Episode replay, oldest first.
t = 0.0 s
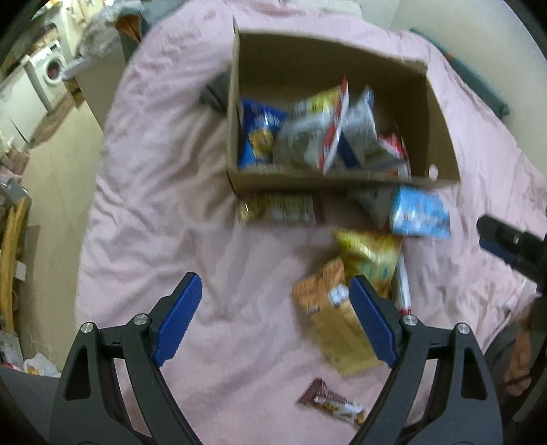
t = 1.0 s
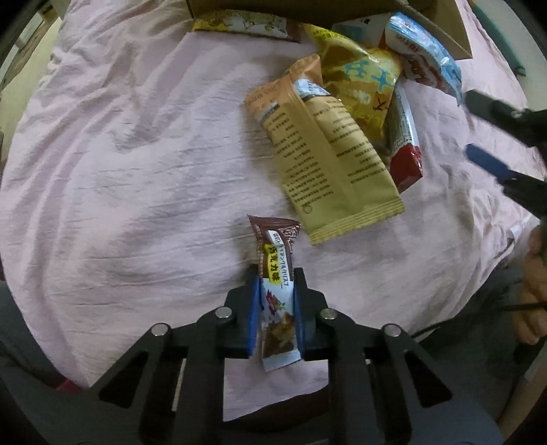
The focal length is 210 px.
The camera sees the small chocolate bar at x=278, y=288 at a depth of 0.10 meters.
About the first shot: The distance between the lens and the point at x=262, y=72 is 0.24 meters.
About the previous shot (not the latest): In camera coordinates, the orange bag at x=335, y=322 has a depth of 0.16 meters.
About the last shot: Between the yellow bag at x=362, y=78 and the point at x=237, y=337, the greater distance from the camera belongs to the yellow bag at x=362, y=78.
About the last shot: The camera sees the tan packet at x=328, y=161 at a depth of 0.10 meters.
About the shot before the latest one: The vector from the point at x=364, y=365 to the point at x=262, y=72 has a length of 0.37 meters.
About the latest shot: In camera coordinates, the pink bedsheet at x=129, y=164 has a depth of 0.11 meters.
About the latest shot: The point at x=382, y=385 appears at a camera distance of 0.05 meters.
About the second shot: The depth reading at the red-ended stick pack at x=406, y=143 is 0.11 meters.
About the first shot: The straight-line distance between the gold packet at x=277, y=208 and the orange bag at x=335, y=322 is 0.13 meters.
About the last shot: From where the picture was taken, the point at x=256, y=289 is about 0.10 meters away.
